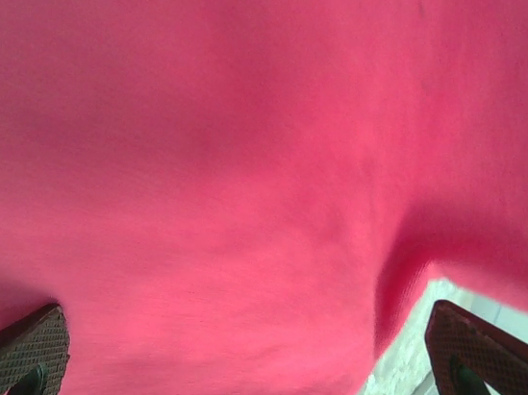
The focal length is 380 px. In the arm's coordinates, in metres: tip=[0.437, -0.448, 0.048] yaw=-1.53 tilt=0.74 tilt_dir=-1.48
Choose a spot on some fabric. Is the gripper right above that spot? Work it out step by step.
Fabric: pixel (232, 159)
Where the gripper would land: (173, 265)
Gap right in the picture: about 0.023 m
Gap up in the picture: about 0.031 m
Picture right, in the arm's axes = (cos(yaw), sin(yaw)) = (cos(-1.53), sin(-1.53)) = (0.041, -0.999)
Picture up, in the arm's axes = (-sin(yaw), cos(yaw)) = (0.999, 0.041)
Move = gap right * picture right + gap up * picture up = 0.023 * (0.041, -0.999) + 0.031 * (0.999, 0.041) = (0.032, -0.022) m
Target = tip + move = (0.437, -0.448) + (0.032, -0.022) = (0.469, -0.470) m
Distance to move = sqrt(0.032^2 + (-0.022)^2) = 0.039 m
Lined up (within 0.02 m)? 0.039 >= 0.02, so no
